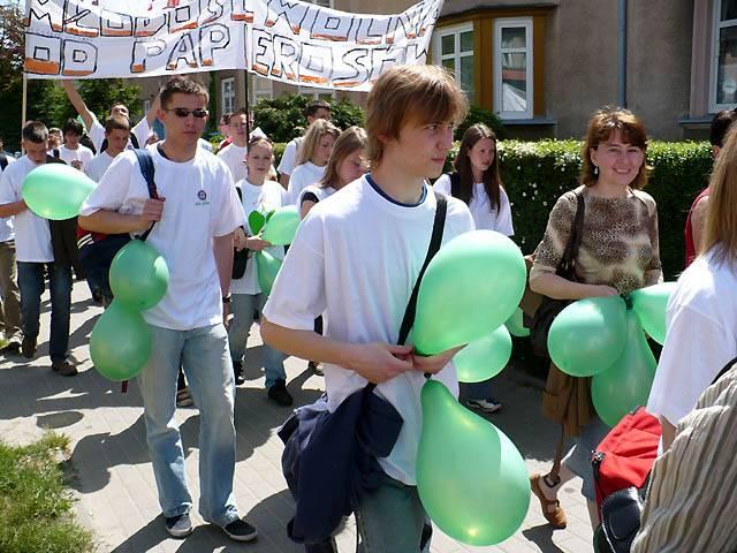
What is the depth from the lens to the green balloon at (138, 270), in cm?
372.3
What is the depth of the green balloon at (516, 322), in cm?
486.7
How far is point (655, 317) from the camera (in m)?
3.193
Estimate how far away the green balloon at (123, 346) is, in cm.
380.1
